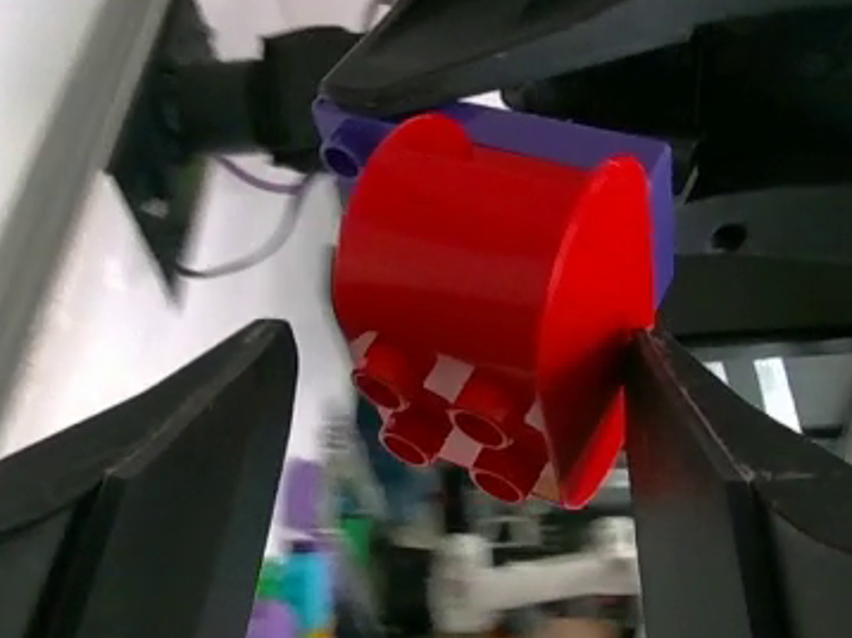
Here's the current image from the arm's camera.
Work out how far the gripper fingertips are from the red lego.
Answer: 3.3 cm
